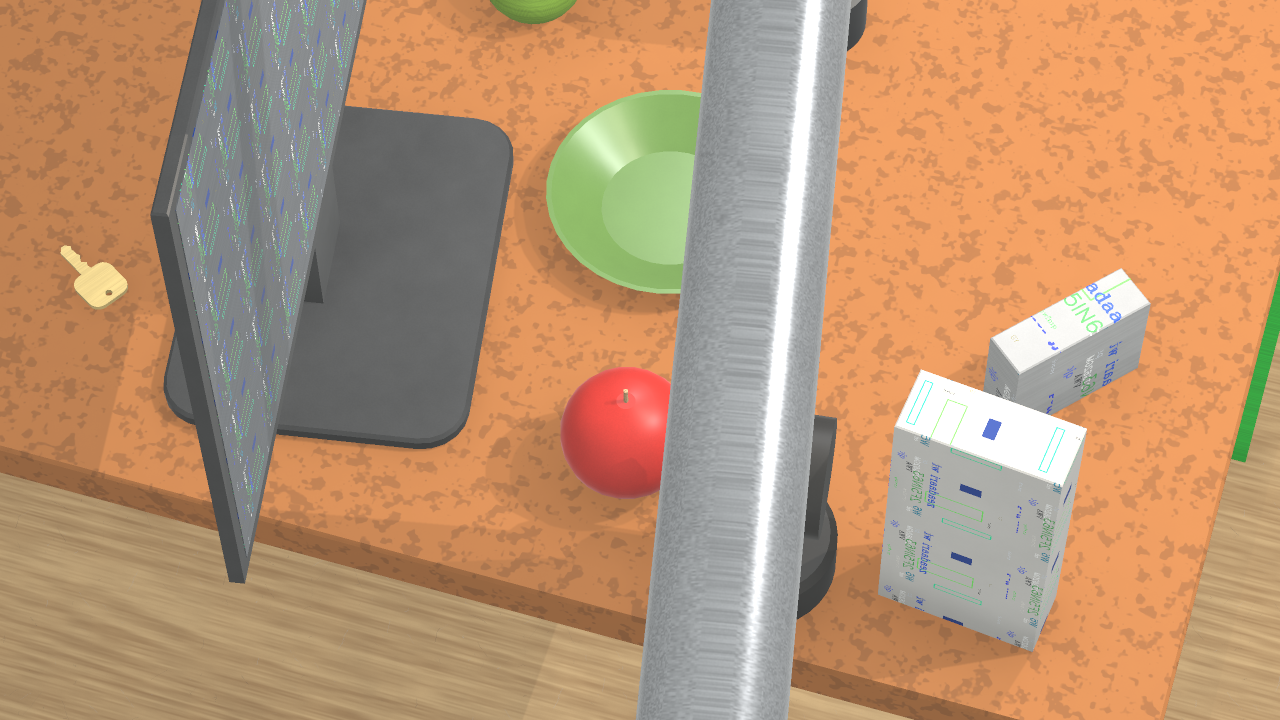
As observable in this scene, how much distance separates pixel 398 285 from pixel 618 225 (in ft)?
0.428

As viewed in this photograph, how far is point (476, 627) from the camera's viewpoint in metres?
2.864

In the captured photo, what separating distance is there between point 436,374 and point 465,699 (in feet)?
2.847

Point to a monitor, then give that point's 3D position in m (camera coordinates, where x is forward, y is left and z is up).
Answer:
[341,227], at (2.055, 0.169, 0.075)

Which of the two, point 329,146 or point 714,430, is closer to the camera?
point 714,430

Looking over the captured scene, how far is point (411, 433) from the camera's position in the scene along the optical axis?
198.2cm

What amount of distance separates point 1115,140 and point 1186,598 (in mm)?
300

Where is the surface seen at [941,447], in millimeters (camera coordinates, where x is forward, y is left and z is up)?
(1788, -148, -43)

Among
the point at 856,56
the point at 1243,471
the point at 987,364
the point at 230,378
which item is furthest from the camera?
the point at 1243,471

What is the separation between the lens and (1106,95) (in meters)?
2.112

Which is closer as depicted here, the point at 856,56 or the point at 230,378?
the point at 230,378

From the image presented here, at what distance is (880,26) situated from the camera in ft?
7.021

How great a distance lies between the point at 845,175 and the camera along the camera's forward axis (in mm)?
2083

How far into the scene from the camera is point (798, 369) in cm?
120.7

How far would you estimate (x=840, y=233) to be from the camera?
6.764 ft

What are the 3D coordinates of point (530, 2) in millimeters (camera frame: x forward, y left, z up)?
(2105, 63, 207)

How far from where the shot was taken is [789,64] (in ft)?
4.069

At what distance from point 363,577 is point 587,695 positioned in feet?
0.681
